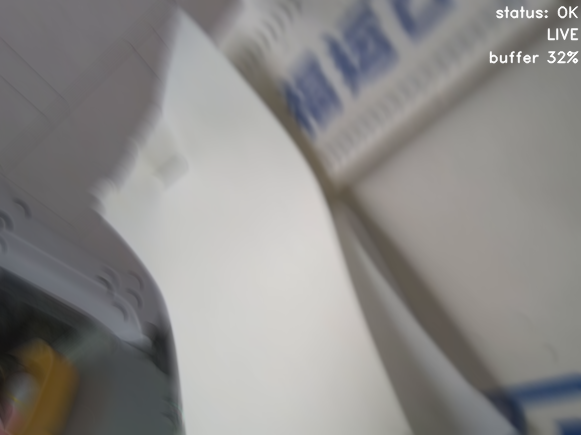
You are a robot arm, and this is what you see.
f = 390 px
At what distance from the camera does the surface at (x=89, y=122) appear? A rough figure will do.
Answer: Its depth is about 66 cm.
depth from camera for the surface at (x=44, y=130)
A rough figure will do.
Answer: It's 66 cm away.
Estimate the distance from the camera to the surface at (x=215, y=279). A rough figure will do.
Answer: It's roughly 9 cm from the lens.
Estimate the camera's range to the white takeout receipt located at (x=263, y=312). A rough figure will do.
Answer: Maybe 8 cm.
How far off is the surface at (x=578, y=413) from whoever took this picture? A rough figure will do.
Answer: It's roughly 6 cm from the lens.
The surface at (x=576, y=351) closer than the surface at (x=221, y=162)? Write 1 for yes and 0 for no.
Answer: 1
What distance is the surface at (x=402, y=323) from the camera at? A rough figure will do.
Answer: 7 cm or so.
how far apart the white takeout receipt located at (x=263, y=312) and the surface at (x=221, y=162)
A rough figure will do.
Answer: Close to 3 cm.
